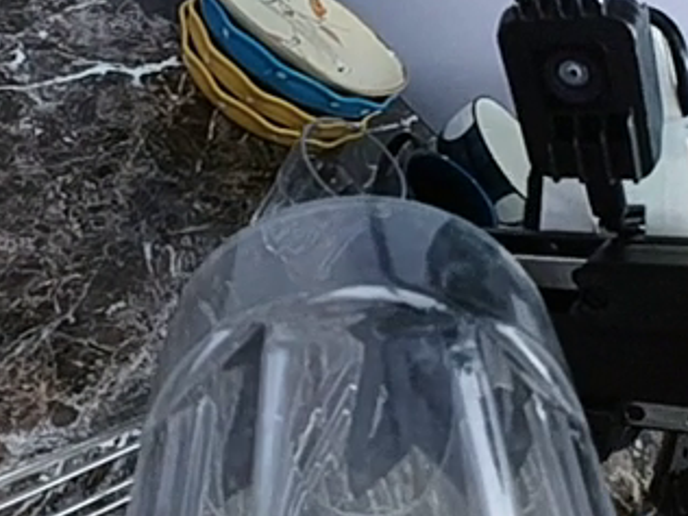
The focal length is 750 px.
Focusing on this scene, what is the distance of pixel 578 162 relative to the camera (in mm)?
193

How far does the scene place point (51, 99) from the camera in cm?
49.2

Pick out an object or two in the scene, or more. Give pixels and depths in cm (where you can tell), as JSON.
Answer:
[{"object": "glass", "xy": [366, 443]}, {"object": "dark blue mug", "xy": [475, 149], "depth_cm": 59.3}]

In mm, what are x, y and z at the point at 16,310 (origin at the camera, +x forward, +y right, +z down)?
(394, -184, 33)

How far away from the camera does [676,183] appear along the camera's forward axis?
0.642 feet

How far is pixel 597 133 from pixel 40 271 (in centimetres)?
34.0

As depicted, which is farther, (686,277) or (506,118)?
(506,118)

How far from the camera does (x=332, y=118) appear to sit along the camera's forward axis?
1.910ft

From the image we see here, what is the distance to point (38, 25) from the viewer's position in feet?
1.721

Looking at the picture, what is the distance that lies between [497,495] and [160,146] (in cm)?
48.9

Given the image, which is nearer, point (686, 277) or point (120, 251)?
point (686, 277)

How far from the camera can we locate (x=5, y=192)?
43.1 cm

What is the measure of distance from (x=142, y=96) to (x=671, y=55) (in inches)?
17.56

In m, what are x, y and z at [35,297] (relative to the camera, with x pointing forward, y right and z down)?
(0.407, -0.177, 0.026)

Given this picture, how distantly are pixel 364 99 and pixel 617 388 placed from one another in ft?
1.336

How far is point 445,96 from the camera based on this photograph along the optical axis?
81.9cm

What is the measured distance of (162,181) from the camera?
1.686 ft

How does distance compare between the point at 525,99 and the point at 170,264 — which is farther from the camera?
the point at 170,264
